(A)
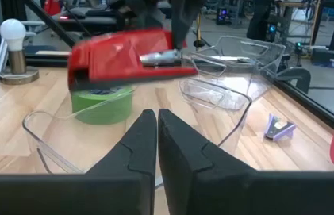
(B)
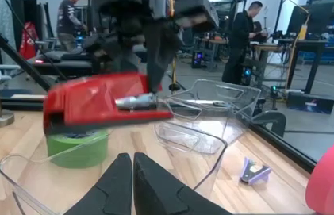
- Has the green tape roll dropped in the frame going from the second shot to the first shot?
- No
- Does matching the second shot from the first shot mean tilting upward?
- Yes
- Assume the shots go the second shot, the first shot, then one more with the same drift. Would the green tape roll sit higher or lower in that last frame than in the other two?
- Higher
